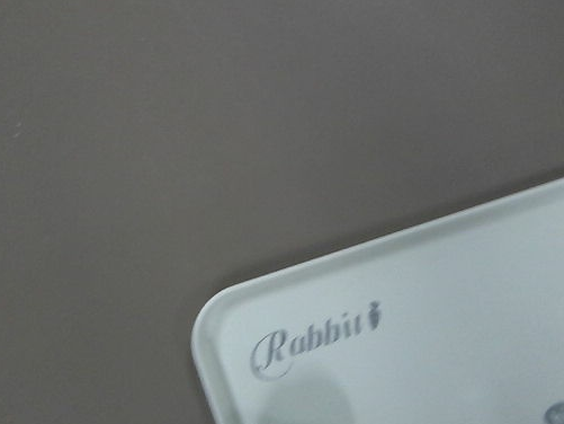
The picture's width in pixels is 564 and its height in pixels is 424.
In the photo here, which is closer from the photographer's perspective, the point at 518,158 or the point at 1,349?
the point at 1,349

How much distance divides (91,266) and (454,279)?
22.5 cm

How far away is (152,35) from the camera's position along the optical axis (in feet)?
1.110

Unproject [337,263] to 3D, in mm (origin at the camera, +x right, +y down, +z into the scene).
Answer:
(34, 32, 323)

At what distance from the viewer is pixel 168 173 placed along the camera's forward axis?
0.330m

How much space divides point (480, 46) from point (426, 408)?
233mm

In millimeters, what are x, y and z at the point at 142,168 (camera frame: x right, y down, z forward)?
(-88, -27, 329)

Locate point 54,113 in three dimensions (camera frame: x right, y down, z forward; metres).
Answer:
(-0.144, -0.062, 0.331)

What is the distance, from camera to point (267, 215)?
12.95 inches

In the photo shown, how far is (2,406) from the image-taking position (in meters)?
0.312

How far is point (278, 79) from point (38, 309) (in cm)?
20.7

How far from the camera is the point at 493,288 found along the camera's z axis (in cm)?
32.7

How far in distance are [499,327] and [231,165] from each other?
19.5cm

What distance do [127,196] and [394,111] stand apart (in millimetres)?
178

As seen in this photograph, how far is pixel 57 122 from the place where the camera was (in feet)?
1.084

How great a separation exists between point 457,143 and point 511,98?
0.047 metres

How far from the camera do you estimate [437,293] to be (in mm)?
326

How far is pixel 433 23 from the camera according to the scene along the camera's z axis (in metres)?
0.346

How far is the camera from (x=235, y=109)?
0.335m
